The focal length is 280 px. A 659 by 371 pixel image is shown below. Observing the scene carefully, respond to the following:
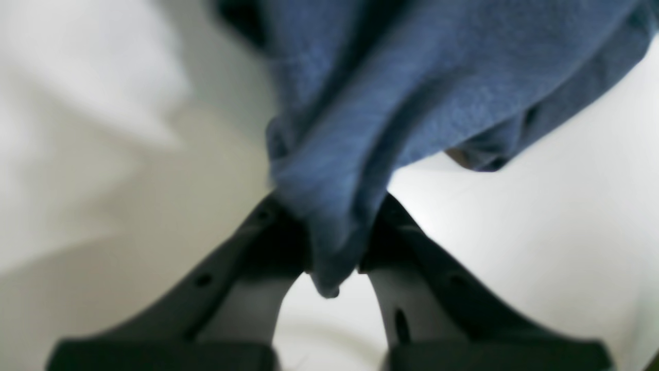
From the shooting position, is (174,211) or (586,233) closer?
(174,211)

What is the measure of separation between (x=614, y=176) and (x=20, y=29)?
31.6cm

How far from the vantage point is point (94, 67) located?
0.366 ft

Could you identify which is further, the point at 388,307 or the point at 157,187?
the point at 157,187

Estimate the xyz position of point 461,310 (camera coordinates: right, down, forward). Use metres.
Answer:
(0.025, 0.024, 0.055)

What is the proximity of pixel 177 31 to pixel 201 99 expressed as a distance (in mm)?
28

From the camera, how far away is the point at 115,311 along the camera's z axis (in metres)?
0.127

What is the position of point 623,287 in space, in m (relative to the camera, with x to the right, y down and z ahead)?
(0.202, 0.069, 0.192)

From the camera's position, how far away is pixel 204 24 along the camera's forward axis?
11.7cm

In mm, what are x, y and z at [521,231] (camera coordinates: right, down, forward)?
(113, 26, 169)

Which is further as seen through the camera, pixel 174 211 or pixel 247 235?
pixel 174 211

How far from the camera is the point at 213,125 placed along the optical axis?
122 mm

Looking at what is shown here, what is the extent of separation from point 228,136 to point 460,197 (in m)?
0.126

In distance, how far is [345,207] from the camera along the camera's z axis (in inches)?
3.52

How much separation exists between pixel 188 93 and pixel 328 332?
13.4cm

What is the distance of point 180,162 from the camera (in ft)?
0.396

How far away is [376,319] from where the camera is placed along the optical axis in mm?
153

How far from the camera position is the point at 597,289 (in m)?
0.188

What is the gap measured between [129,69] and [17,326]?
122 millimetres

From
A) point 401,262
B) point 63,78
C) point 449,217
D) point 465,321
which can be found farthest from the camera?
point 449,217

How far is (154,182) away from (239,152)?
0.123 ft

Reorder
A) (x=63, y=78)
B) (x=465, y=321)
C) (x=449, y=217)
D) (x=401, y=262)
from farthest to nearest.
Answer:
(x=449, y=217) > (x=63, y=78) > (x=401, y=262) > (x=465, y=321)

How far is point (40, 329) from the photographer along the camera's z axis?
121 millimetres
